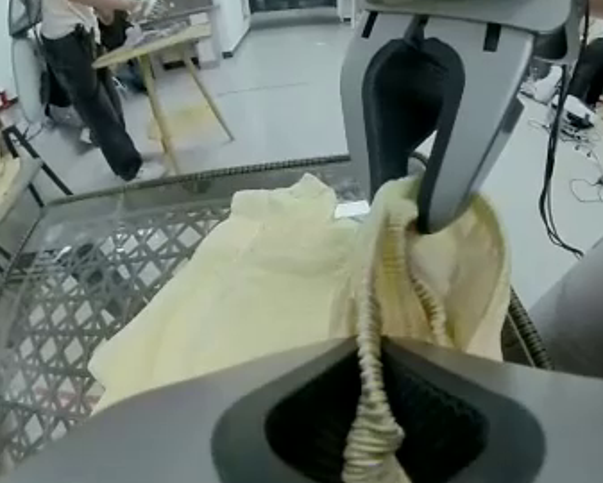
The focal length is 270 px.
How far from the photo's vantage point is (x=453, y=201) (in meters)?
0.10

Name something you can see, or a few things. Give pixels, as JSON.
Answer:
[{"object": "gathered elastic waistband", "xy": [369, 412]}]

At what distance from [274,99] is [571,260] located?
94.56 inches

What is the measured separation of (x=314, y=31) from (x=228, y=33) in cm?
158.3

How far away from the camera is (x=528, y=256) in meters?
0.98

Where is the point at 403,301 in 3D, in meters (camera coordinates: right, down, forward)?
(0.045, 0.028, 0.116)

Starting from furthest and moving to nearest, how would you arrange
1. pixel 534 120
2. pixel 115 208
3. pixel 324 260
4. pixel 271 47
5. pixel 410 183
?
pixel 271 47
pixel 534 120
pixel 115 208
pixel 324 260
pixel 410 183

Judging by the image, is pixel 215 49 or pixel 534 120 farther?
pixel 215 49

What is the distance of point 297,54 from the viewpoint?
291.6 centimetres

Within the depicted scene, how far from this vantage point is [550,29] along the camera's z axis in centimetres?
4.9

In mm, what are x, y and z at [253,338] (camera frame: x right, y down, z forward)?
(-34, 66, 183)

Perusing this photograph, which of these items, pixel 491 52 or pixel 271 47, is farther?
pixel 271 47

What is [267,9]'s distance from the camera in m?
4.14

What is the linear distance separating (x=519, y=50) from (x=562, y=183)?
1.88 meters

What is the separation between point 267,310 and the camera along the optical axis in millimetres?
193

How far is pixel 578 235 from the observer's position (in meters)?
0.95

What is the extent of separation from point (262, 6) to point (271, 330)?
5.99 m

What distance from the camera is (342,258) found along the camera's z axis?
22.3 cm
